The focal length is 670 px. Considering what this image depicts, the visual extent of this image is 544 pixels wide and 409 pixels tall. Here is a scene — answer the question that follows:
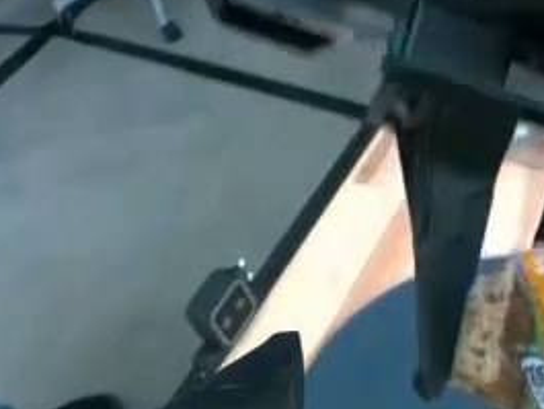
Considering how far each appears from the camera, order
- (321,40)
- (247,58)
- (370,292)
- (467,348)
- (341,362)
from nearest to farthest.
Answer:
(467,348), (321,40), (341,362), (370,292), (247,58)

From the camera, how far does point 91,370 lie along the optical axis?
5.096 ft

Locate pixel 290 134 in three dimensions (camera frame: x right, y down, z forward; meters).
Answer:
(0.060, -0.193, 1.920)

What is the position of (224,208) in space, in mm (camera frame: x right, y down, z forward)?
(-112, 13, 1788)

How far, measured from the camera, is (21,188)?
6.562 feet

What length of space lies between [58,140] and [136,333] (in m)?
0.755

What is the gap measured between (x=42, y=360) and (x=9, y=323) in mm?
152

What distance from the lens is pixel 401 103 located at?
0.526 feet

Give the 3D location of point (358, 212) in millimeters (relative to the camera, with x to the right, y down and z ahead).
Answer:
(82, 8, 625)

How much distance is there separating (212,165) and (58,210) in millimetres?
413

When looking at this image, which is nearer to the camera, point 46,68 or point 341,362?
point 341,362

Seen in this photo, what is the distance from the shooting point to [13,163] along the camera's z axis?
2.079 metres

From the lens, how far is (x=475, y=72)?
0.483ft

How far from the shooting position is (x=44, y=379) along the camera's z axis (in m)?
1.566

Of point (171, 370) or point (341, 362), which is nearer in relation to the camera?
point (341, 362)

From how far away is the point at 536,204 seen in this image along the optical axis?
0.586 meters

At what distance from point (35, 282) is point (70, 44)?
3.193 feet

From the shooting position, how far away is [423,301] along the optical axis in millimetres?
159

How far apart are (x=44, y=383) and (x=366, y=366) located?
121.4 centimetres

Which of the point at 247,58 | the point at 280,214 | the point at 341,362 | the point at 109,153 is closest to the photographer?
the point at 341,362

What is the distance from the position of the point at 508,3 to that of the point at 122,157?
6.281 feet

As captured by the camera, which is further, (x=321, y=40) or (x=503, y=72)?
(x=321, y=40)

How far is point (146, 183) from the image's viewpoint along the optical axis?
75.32 inches
